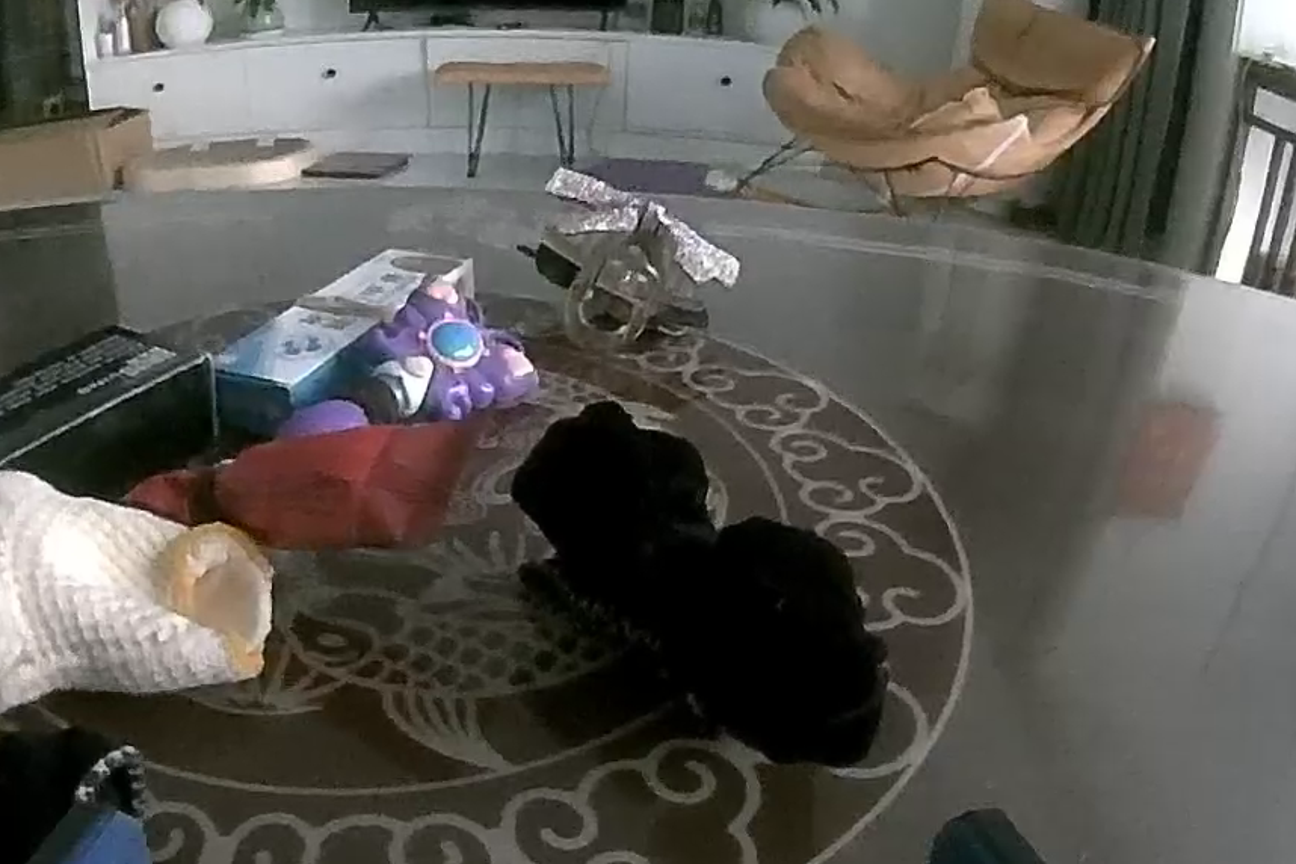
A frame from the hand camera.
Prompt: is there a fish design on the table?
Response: yes, there is

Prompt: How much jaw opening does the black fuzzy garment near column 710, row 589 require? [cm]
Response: 3.9 cm

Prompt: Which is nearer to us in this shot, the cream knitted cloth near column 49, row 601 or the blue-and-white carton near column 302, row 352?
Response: the cream knitted cloth

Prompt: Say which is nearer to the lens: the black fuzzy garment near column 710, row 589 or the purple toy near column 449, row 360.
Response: the black fuzzy garment

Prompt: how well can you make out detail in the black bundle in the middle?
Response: hardly at all, since it's so dark that most of it looks like a solid black shape.

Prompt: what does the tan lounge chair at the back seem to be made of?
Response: it looks like leather or something similar, on thin metal legs.

